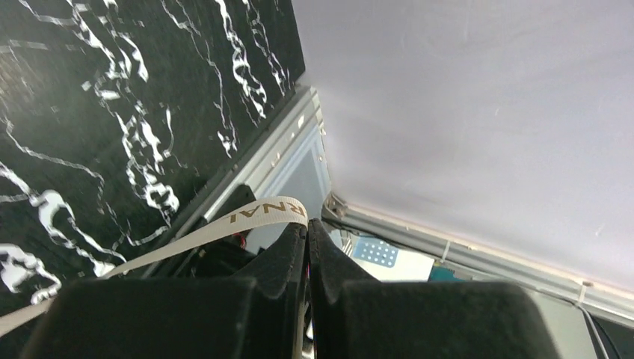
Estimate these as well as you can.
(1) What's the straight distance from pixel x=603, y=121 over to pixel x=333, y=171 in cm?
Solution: 39.6
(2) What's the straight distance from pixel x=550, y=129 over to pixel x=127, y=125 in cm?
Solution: 42.9
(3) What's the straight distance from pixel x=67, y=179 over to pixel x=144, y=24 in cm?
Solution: 12.8
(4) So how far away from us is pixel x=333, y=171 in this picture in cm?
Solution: 62.7
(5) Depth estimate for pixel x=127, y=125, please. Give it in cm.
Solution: 25.4
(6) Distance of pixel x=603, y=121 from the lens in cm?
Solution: 32.7
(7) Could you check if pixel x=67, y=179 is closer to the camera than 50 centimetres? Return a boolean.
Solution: true
